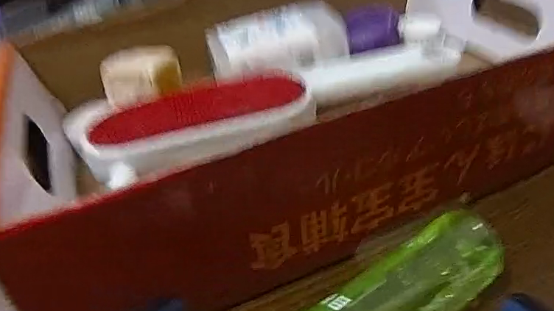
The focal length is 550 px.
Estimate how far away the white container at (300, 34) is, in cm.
33.3
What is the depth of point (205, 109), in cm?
28.3
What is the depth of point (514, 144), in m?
0.242
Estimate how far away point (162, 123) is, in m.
0.275
